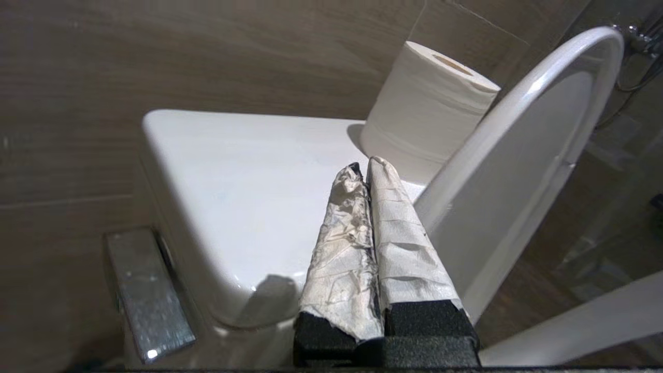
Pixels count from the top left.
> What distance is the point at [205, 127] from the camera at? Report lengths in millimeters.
286 millimeters.
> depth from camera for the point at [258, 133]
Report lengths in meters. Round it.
0.31 meters.
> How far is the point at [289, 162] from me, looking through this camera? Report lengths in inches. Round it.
11 inches.
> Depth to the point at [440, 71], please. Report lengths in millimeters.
267 millimeters.
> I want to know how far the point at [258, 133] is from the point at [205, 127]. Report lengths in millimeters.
45 millimeters.
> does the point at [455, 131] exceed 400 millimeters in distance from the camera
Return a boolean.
False
